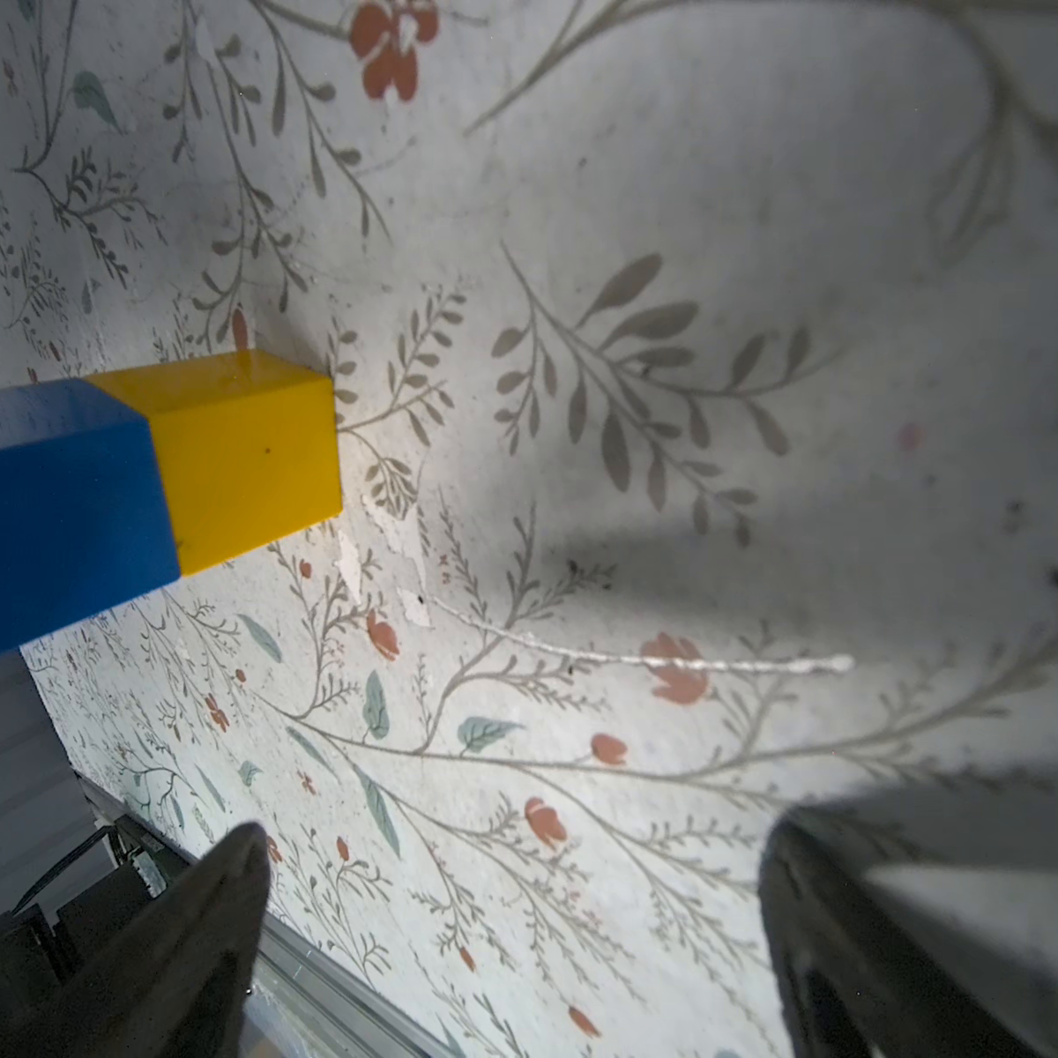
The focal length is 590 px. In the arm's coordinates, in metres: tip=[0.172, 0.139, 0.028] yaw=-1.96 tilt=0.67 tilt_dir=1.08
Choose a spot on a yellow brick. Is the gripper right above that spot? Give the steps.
Yellow brick: pixel (239, 413)
Spot straight below the gripper: (607, 760)
Gap right in the image ≈ -0.073 m
Gap up in the image ≈ 0.057 m
Image right, in the arm's axes = (cos(yaw), sin(yaw)) = (cos(-1.96), sin(-1.96)) = (-0.379, -0.925)
Image up, in the arm's axes = (-sin(yaw), cos(yaw)) = (0.925, -0.379)
Move = gap right · image right + gap up · image up = -0.073 · (-0.379, -0.925) + 0.057 · (0.925, -0.379) = (0.080, 0.046) m
Goal = tip + move = (0.172, 0.139) + (0.080, 0.046) = (0.252, 0.185) m
Distance to move = √(0.080² + 0.046²) = 0.092 m
Lined up (within 0.02 m)? 0.092 ≥ 0.02, so no
